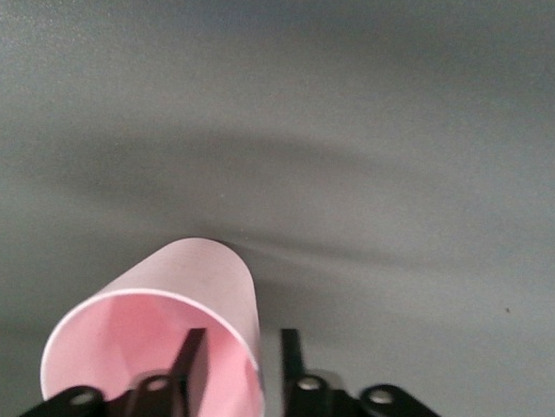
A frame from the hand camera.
The distance from the camera to the spot at pixel [508, 227] is 0.207m.
The spot at pixel [492, 258] sits 0.210m from the camera.
The distance of the spot at pixel [197, 30] from the spot at pixel [492, 258] is about 0.180m.
The spot at pixel [546, 398] sits 0.229m from the camera.
In camera coordinates, the spot at pixel [149, 151] has a depth of 0.198m.
In camera coordinates, the spot at pixel [426, 1] has a depth of 0.184m.
